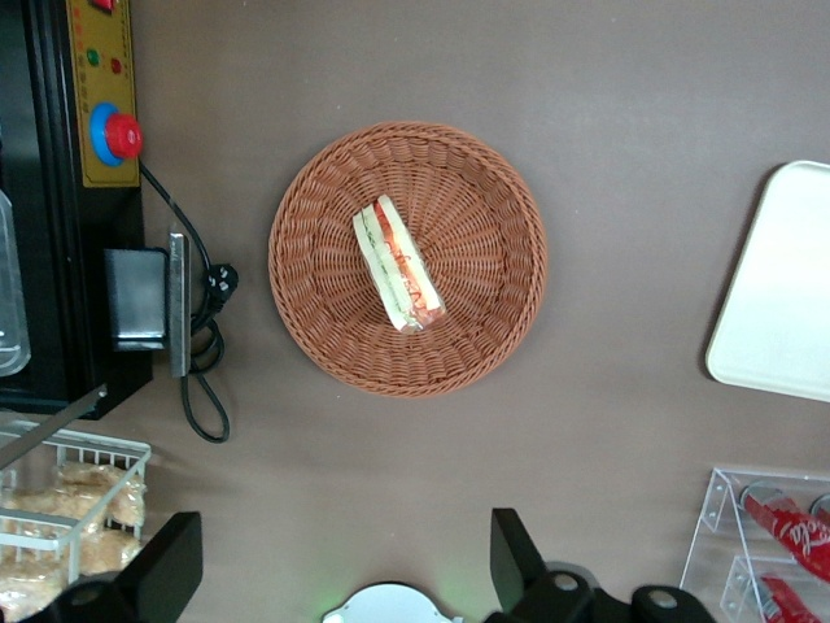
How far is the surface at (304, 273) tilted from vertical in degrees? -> 40
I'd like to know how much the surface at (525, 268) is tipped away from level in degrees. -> 53
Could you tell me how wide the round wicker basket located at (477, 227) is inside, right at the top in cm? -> 27.3
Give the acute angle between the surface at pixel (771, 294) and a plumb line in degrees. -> 90
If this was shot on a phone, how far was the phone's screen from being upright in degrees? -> 76
